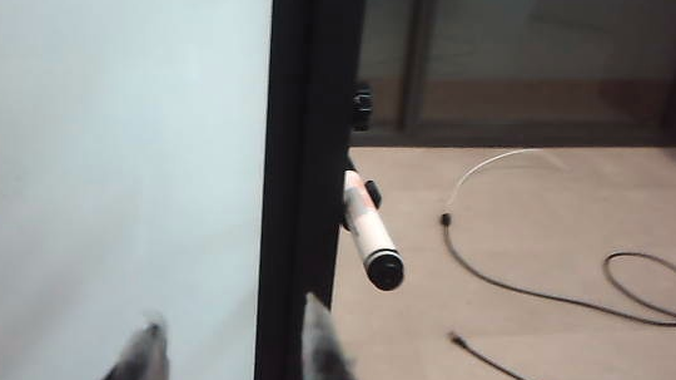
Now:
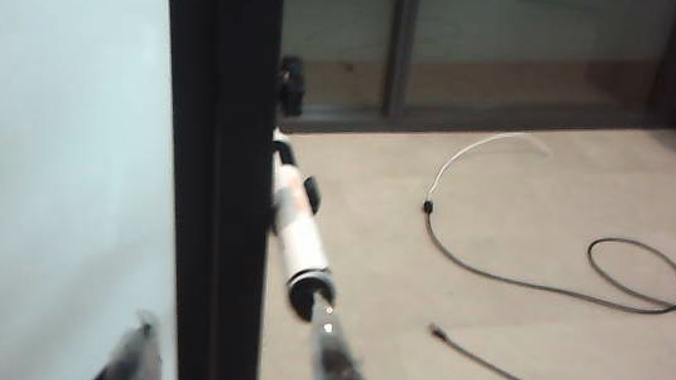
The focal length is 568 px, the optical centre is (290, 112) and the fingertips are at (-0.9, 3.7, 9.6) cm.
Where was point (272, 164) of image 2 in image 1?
[345, 168]
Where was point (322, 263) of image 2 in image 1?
[392, 246]
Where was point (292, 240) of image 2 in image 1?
[364, 227]
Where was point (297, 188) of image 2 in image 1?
[362, 188]
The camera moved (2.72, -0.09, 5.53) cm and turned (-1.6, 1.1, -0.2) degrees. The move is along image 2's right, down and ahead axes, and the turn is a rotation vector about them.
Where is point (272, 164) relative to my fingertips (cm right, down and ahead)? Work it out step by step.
Same point in image 1: (345, 168)
Lens distortion: small
Without the rotation = (345, 168) rotated by (1.6, -1.1, 0.2) degrees = (334, 152)
Shift in x = 334 − 272 = 62 px
Pixels from centre = 334 − 290 = 44 px
Depth = (focal length × move right − pixels from centre × move ahead) / shift = (568 × 2.72 − 44 × 5.53) / 62 = (1544.96 − 243.32) / 62 = 1301.64 / 62 = 21.0 cm
Right of the camera = (x − centre x) × depth / focal length = (272 − 290) × 21.0 / 568 = -0.7 cm
Down from the camera = (y − centre y) × depth / focal length = (164 − 112) × 21.0 / 568 = 1.9 cm
From the fingertips = (right, down, depth) − fingertips = (-0.7, 1.9, 21.0) − (-0.9, 3.7, 9.6) = (0.2, -1.8, 11.4) cm
Between the fingers? no
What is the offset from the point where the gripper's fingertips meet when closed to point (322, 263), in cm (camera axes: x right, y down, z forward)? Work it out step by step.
Same point in image 1: (392, 246)
Lens distortion: small
Without the rotation = (392, 246) rotated by (1.6, -1.1, 0.2) degrees = (380, 229)
Shift in x = 380 − 322 = 58 px
Pixels from centre = 380 − 290 = 90 px
Depth = (focal length × move right − pixels from centre × move ahead) / shift = (568 × 2.72 − 90 × 5.53) / 58 = (1544.96 − 497.7) / 58 = 1047.26 / 58 = 18.1 cm
Right of the camera = (x − centre x) × depth / focal length = (322 − 290) × 18.1 / 568 = 1.0 cm
Down from the camera = (y − centre y) × depth / focal length = (263 − 112) × 18.1 / 568 = 4.8 cm
From the fingertips = (right, down, depth) − fingertips = (1.0, 4.8, 18.1) − (-0.9, 3.7, 9.6) = (1.9, 1.1, 8.5) cm
Between the fingers? no
